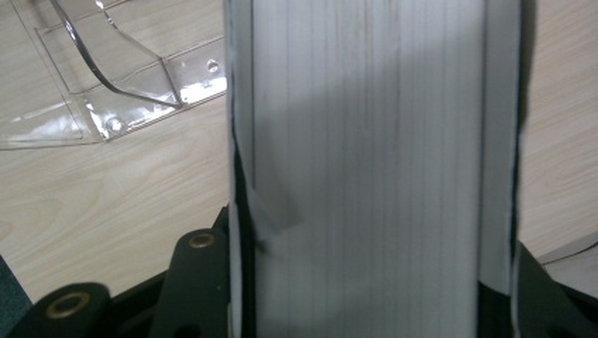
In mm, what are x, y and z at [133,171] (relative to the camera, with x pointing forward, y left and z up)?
(276, 150, -2)

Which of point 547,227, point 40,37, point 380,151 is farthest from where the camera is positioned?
point 547,227

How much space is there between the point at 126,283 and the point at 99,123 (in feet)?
0.500

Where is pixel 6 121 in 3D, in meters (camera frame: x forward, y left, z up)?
(0.261, 0.252, 0.041)

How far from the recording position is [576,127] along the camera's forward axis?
11.87 inches

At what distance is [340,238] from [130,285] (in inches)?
11.70

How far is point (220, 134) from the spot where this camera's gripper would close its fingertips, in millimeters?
186

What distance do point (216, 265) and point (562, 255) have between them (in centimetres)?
48.9

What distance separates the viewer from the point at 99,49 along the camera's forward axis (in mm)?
259

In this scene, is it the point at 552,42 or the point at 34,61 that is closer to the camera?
the point at 34,61

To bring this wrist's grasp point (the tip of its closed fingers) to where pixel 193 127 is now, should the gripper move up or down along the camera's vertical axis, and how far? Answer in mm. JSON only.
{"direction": "up", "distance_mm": 45}

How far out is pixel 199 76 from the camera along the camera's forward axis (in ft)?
0.880

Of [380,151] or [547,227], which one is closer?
[380,151]

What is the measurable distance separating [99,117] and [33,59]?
68 millimetres

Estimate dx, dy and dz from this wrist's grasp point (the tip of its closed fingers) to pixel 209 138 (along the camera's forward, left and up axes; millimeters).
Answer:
(163, 91, 35)

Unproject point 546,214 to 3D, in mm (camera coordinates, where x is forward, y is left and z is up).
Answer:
(313, -255, -47)

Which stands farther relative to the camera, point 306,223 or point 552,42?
point 552,42

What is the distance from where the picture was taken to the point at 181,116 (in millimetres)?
272

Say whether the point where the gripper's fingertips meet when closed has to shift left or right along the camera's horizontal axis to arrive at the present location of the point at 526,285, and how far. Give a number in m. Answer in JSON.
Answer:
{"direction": "right", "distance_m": 0.036}

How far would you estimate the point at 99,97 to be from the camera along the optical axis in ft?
0.868

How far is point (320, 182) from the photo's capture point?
0.217 feet

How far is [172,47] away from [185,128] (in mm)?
71

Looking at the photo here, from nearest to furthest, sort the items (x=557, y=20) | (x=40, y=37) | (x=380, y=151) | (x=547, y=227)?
(x=380, y=151)
(x=40, y=37)
(x=557, y=20)
(x=547, y=227)

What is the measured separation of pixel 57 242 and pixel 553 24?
0.505 meters

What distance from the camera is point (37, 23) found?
252 millimetres

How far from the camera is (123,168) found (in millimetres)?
275

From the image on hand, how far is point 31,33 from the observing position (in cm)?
25.3
